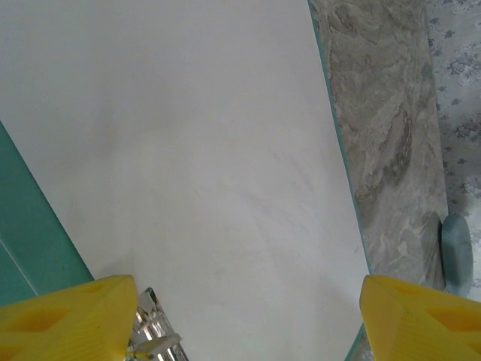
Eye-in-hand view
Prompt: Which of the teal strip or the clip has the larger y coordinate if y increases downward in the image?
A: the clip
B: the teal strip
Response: A

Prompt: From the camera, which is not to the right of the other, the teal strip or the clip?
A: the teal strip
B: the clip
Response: A

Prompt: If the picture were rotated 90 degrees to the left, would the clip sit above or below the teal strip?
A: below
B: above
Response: B

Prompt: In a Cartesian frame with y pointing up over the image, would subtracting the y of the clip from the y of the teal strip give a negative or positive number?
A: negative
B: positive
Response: B

